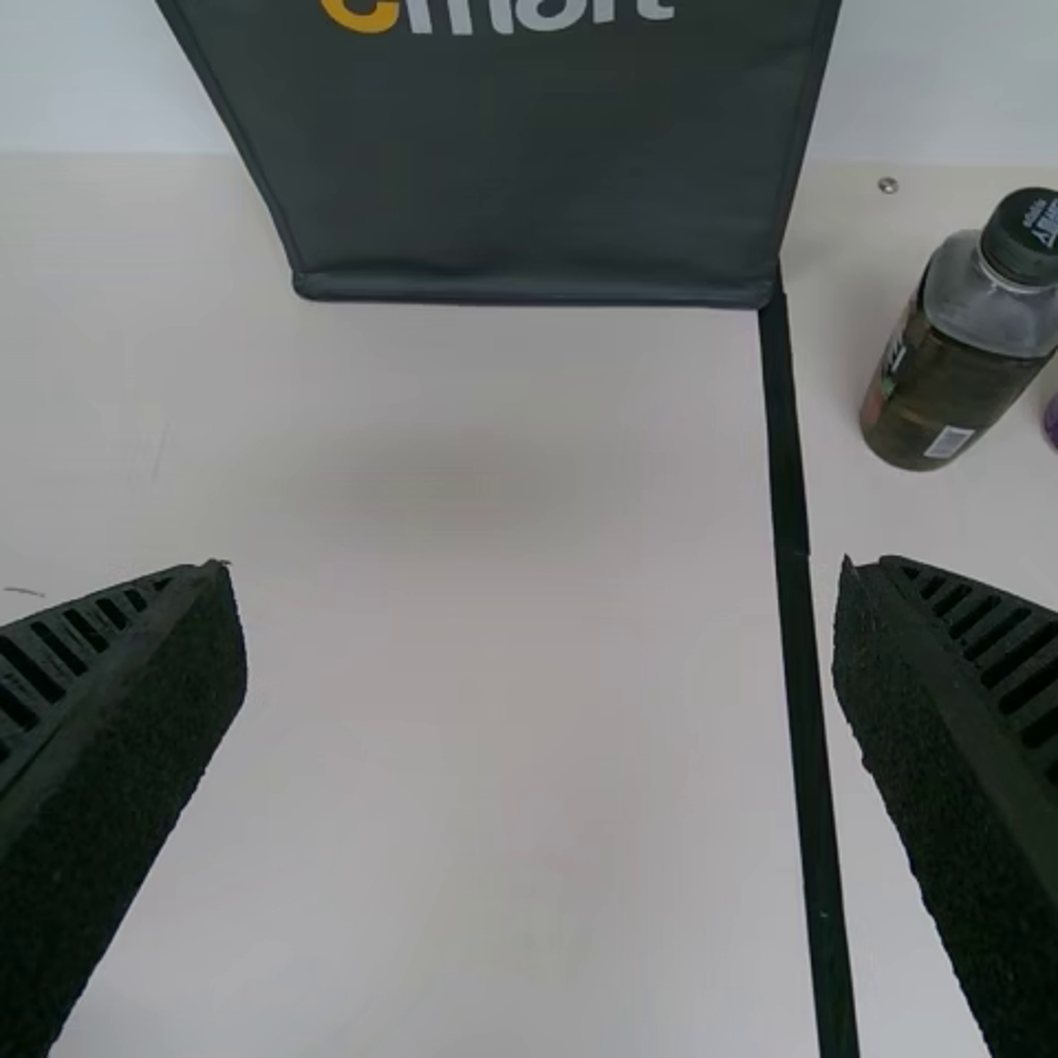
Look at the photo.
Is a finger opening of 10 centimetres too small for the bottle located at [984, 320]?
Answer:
nope
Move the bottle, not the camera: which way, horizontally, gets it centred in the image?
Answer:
left
